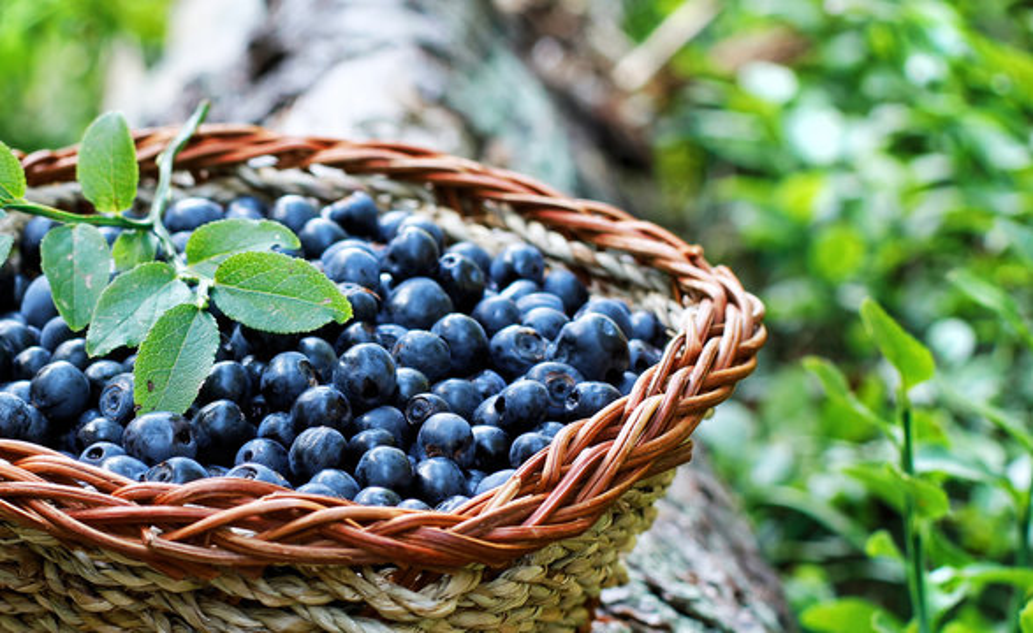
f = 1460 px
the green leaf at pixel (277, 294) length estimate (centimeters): 1.8
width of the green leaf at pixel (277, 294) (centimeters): 1.0
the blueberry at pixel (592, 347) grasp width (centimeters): 1.0
